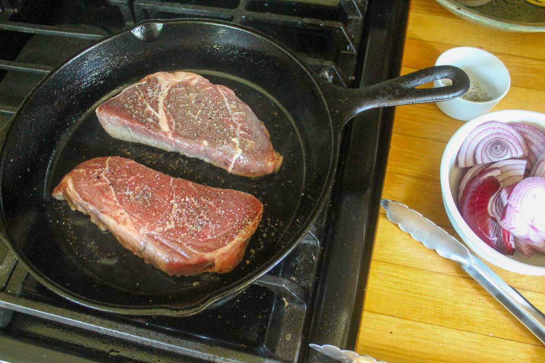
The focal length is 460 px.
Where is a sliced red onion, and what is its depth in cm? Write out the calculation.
Position in the image: (481, 213)
Opposite edges: (474, 176), (499, 252)
Span in pixels = √((499 − 474)² + (252 − 176)²) = 80 px
Real span ≈ 6.0 cm
Distance from the camera = focal length × real span ÷ span in pixels = 460 × 6.0 ÷ 80 = 34.5 cm
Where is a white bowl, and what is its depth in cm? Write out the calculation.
Position in the image: (477, 76)
Opposite edges: (465, 120), (481, 49)
Span in pixels = √((481 − 465)² + (120 − 49)²) = 73 px
Real span ≈ 6.7 cm
Distance from the camera = focal length × real span ÷ span in pixels = 460 × 6.7 ÷ 73 = 42.2 cm
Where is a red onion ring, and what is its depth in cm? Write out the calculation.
Position in the image: (491, 144)
Opposite edges: (458, 152), (523, 138)
Span in pixels = √((523 − 458)² + (152 − 138)²) = 66 px
Real span ≈ 5.2 cm
Distance from the camera = focal length × real span ÷ span in pixels = 460 × 5.2 ÷ 66 = 36.2 cm
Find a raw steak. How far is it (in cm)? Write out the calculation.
Position in the image: (164, 215)
Opposite edges: (61, 181), (247, 242)
Span in pixels = √((247 − 61)² + (242 − 181)²) = 196 px
Real span ≈ 17.0 cm
Distance from the camera = focal length × real span ÷ span in pixels = 460 × 17.0 ÷ 196 = 39.9 cm
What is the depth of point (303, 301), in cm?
36.3
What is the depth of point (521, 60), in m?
0.447
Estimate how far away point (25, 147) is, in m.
0.417
